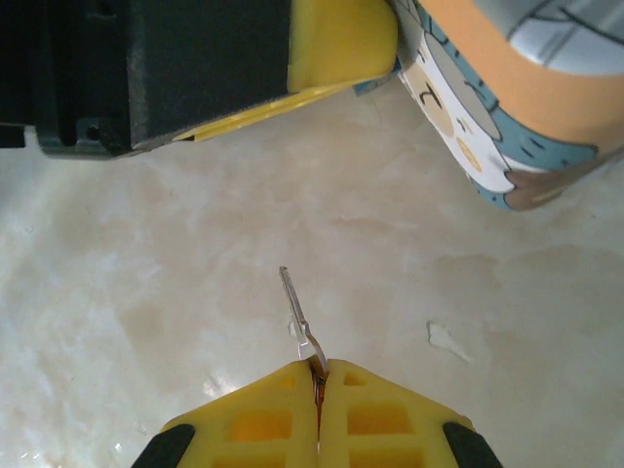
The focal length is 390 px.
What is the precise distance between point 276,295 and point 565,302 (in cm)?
9.8

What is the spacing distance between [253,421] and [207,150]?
137 mm

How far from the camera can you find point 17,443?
0.634 ft

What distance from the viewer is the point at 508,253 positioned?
12.3 cm

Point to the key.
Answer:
(295, 310)

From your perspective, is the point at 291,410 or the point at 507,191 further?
the point at 507,191

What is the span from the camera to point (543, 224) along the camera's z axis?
0.395ft

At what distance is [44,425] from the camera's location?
18.8cm

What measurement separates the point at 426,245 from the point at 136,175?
14.7cm

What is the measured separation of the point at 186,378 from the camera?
161 millimetres

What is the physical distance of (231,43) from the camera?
0.08 metres

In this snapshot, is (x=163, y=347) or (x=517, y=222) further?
(x=163, y=347)

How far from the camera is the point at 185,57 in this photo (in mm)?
76

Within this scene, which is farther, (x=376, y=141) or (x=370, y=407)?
(x=376, y=141)

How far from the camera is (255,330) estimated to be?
153mm

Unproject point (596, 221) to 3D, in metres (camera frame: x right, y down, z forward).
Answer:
(0.086, -0.005, 0.115)

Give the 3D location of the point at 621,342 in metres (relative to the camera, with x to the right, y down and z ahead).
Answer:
(0.088, 0.030, 0.108)
